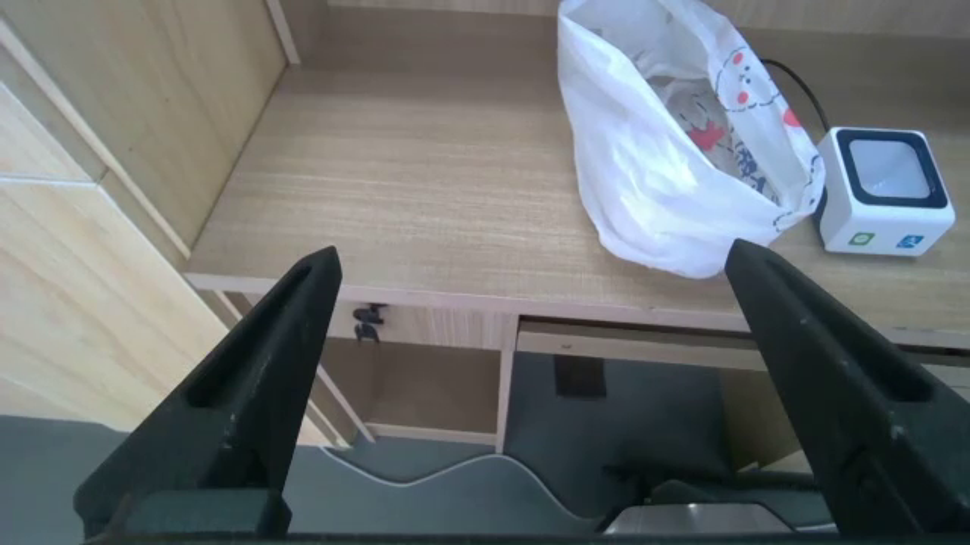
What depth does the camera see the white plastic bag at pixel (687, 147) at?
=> about 15.0 in
